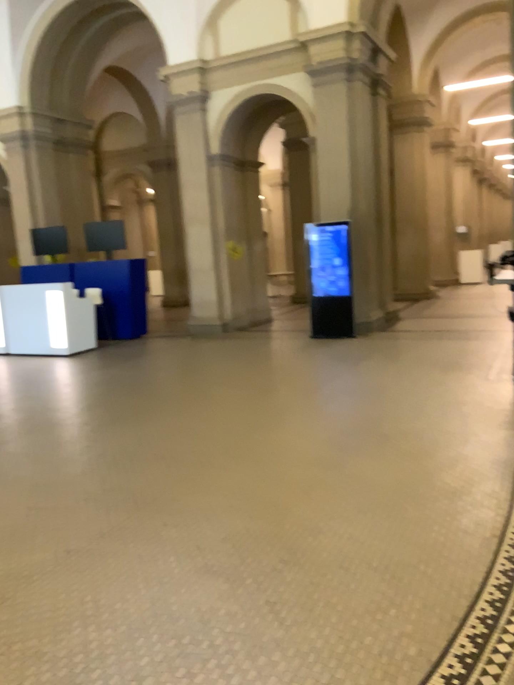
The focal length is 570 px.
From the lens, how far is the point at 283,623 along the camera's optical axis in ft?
7.23

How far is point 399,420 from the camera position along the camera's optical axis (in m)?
4.55

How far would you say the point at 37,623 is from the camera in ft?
7.60

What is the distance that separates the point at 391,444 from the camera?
4.05 metres

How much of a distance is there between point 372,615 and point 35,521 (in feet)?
6.45

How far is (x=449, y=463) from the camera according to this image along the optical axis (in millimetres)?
3643

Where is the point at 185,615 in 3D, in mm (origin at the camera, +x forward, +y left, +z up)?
(2299, 294, -1102)

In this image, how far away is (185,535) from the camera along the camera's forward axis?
2949mm

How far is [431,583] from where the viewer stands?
2393 millimetres

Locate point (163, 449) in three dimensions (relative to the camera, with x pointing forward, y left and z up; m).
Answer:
(4.26, 0.70, -0.81)

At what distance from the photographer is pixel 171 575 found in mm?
2590

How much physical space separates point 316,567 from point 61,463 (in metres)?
2.28

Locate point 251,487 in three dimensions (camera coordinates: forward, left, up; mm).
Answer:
(3500, 39, -894)

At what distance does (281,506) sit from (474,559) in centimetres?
107

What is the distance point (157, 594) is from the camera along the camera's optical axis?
2455mm

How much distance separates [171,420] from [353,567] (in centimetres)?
271
